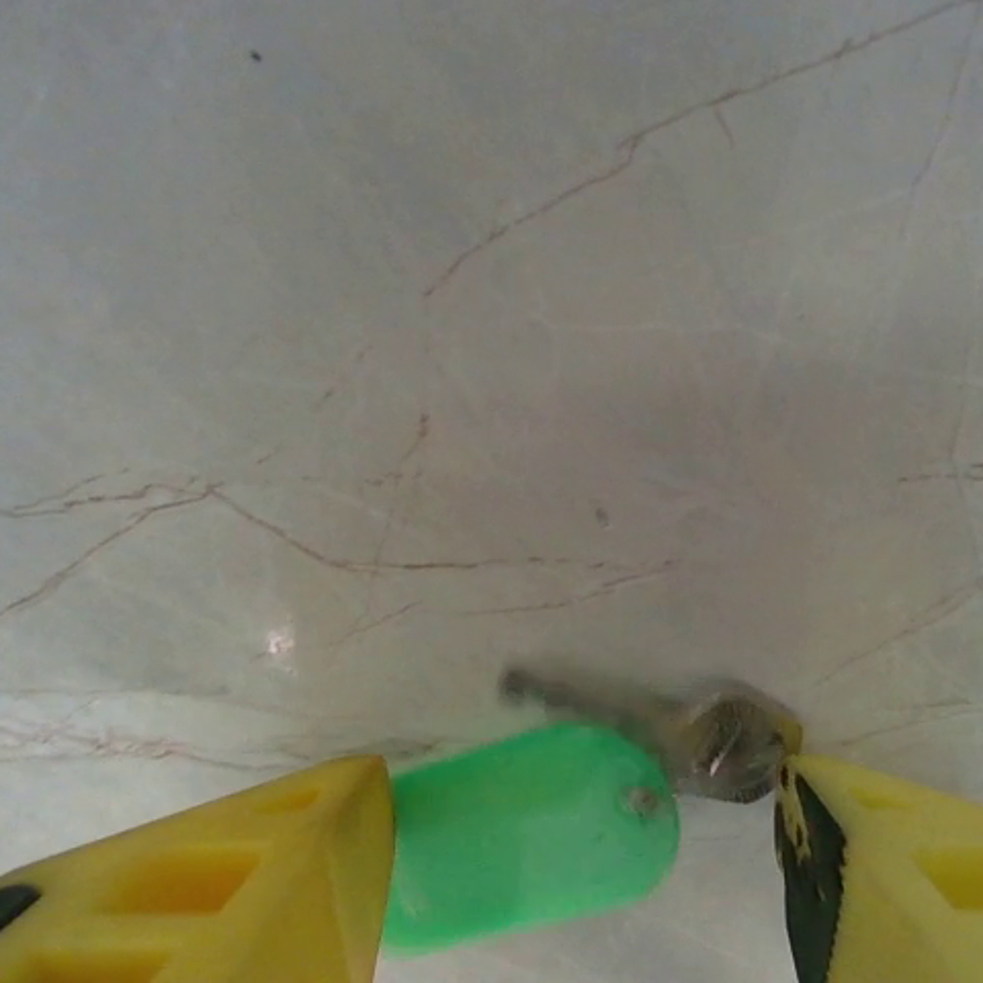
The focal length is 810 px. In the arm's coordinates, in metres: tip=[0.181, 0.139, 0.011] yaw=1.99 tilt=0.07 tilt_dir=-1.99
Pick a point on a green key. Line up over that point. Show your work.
Green key: pixel (519, 840)
Spot straight below the gripper: (583, 797)
Error right in the picture ~ -0.007 m
Error up in the picture ~ -0.006 m
Picture right, in the arm's axes = (cos(yaw), sin(yaw)) = (cos(1.99), sin(1.99)) = (-0.407, 0.913)
Picture up, in the arm's axes = (-sin(yaw), cos(yaw)) = (-0.913, -0.407)
Move = error right * picture right + error up * picture up = -0.007 * (-0.407, 0.913) + (-0.006) * (-0.913, -0.407) = (0.008, -0.004) m
New position = tip + move = (0.181, 0.139) + (0.008, -0.004) = (0.189, 0.135) m
Distance to move = sqrt(0.008**2 + (-0.004)**2) = 0.009 m
Lined up before the move (within 0.02 m)? 0.009 < 0.02, so yes
